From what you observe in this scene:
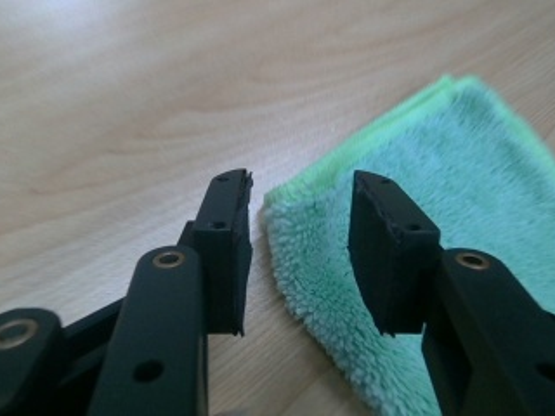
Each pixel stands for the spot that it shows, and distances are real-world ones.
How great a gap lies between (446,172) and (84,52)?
6.10 inches

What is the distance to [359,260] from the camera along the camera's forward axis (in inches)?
3.70

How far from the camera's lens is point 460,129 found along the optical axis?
0.546 ft

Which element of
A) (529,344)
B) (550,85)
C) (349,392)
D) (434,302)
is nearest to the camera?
(529,344)

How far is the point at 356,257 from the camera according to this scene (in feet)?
0.32

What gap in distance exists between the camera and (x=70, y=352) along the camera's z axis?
61mm

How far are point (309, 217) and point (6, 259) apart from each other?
0.09 meters

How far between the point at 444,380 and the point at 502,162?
13.0 cm

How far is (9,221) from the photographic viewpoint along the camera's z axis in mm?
118

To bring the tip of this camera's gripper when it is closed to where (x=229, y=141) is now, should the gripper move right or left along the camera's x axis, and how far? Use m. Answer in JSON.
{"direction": "left", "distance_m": 0.023}

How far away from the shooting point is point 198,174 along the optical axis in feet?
0.45

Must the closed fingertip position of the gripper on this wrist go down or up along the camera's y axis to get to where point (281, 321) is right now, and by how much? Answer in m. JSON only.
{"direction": "down", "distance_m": 0.041}

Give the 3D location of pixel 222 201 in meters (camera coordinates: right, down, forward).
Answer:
(-0.012, -0.001, 0.086)

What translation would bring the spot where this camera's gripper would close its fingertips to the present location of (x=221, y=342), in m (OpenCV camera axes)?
(-0.022, 0.046, 0.009)

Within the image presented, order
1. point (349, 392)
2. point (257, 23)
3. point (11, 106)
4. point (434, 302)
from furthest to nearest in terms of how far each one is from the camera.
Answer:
point (257, 23) > point (11, 106) > point (349, 392) > point (434, 302)

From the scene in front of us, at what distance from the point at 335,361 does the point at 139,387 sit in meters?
0.08

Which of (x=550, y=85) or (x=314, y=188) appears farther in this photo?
(x=550, y=85)

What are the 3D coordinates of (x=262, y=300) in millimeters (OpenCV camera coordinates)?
(-5, 30, 121)

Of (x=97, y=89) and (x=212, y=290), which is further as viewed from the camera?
(x=97, y=89)

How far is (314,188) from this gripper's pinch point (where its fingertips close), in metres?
0.02

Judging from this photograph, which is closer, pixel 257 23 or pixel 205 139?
pixel 205 139

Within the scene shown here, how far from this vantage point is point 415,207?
0.268 feet

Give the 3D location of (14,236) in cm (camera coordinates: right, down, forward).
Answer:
(-8.2, 0.9, 11.7)

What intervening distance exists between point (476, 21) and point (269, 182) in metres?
0.16

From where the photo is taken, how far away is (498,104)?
0.563 feet

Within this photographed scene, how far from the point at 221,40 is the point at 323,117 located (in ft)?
0.19

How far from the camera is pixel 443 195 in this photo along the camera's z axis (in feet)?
0.49
